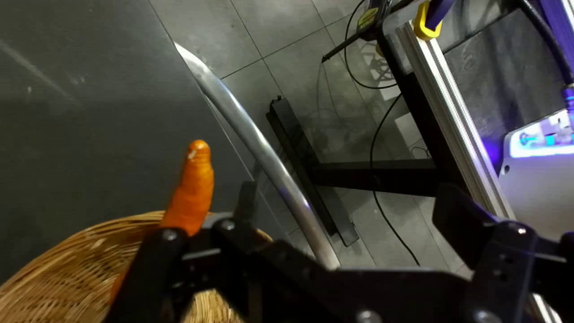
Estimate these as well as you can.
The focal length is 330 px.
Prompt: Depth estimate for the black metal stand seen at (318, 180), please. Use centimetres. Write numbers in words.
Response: one hundred twenty-five centimetres

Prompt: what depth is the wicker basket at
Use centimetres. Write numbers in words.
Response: twenty-three centimetres

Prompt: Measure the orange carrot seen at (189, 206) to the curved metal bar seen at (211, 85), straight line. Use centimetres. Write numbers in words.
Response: twenty-one centimetres

